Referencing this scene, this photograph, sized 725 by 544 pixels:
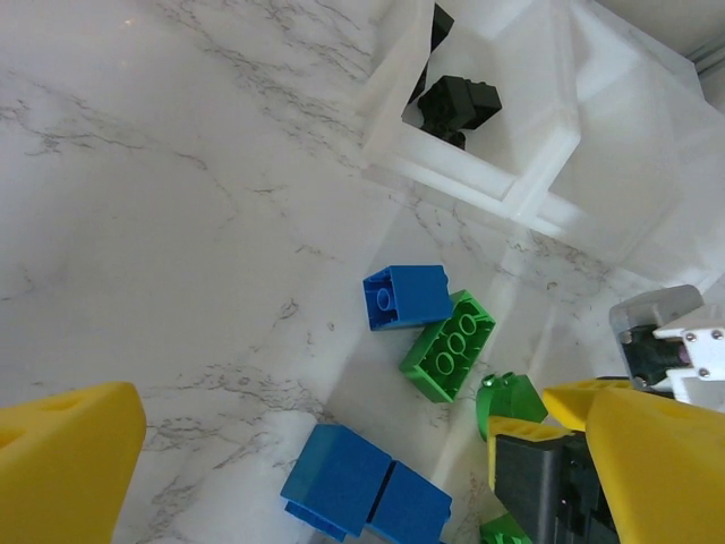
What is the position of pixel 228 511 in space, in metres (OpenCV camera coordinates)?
(-0.061, 0.111, 0.202)

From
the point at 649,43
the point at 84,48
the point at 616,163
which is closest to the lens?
the point at 84,48

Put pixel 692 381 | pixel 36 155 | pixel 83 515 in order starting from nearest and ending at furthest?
pixel 83 515 < pixel 692 381 < pixel 36 155

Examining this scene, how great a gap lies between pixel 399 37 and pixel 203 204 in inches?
6.57

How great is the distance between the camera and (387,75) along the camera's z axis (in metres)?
0.271

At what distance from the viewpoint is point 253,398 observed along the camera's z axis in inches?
8.73

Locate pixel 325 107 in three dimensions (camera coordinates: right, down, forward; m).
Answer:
(-0.024, -0.109, 0.296)

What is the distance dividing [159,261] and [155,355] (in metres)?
0.046

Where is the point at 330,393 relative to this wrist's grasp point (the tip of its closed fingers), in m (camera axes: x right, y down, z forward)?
(-0.018, 0.038, 0.147)

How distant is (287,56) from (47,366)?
227mm

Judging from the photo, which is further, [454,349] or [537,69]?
[537,69]

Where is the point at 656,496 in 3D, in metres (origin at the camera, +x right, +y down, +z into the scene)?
(0.052, 0.040, 0.078)

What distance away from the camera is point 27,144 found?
0.204m

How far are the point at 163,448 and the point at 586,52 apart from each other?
425 millimetres

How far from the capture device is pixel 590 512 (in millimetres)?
194

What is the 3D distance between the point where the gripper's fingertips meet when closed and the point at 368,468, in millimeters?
128

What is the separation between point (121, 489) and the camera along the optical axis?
0.087 m

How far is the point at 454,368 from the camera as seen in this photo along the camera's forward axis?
0.878 feet

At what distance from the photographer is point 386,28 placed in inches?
12.82

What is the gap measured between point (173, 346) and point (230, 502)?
7.7 cm

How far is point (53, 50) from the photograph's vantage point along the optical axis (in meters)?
0.221

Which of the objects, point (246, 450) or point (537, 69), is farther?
point (537, 69)

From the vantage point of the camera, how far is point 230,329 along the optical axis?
226mm

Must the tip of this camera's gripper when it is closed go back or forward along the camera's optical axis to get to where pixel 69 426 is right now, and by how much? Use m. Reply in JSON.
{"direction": "back", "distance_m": 0.024}

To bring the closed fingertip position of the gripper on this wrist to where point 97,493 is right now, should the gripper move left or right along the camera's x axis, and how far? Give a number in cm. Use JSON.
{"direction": "left", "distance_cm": 4.8}

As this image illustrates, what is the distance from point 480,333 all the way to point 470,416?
5.4cm

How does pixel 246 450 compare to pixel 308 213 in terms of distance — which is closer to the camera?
pixel 246 450
